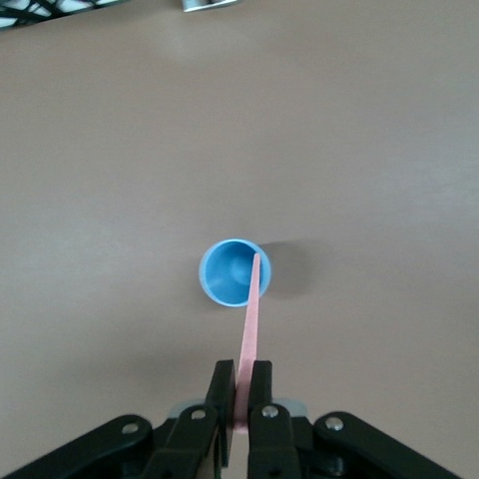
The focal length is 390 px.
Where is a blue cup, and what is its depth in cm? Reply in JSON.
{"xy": [228, 261], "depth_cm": 52.8}
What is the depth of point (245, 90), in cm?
55.2
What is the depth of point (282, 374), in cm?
54.5
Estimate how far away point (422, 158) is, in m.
0.52
